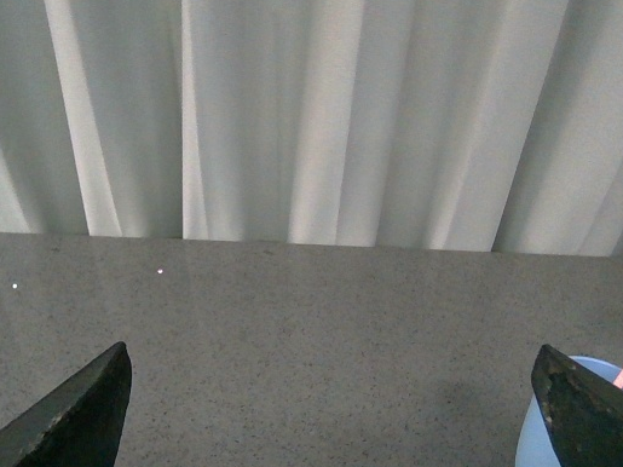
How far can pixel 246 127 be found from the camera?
59.8cm

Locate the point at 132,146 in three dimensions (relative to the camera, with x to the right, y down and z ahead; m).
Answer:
(-0.226, -0.109, 0.601)

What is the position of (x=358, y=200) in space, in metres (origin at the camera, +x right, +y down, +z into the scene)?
(0.060, -0.043, 0.637)

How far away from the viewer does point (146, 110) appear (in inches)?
23.52

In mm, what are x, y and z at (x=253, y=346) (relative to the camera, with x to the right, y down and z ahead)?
(-59, 114, 480)

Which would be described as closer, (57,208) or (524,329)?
(524,329)

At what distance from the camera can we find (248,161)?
0.622 metres

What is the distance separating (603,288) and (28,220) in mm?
758

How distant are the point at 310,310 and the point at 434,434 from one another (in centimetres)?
19.2

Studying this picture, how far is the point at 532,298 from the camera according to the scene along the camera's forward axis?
0.589m

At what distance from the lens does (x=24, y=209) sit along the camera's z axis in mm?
630

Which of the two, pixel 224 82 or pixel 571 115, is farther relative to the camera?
pixel 571 115

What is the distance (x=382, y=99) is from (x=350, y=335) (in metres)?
0.271

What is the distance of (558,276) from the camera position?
25.09 inches

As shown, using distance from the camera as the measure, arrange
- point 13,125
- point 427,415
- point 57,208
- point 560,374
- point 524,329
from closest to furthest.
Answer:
1. point 560,374
2. point 427,415
3. point 524,329
4. point 13,125
5. point 57,208

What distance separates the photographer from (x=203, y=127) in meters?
0.566

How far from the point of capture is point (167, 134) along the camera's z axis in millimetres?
621

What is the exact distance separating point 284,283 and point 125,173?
0.818ft

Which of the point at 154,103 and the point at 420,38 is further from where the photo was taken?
the point at 154,103

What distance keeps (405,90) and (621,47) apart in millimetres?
224

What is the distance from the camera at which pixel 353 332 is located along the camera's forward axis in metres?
0.511

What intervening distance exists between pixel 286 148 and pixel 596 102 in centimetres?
36.3

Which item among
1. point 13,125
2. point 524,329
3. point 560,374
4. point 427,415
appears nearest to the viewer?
point 560,374
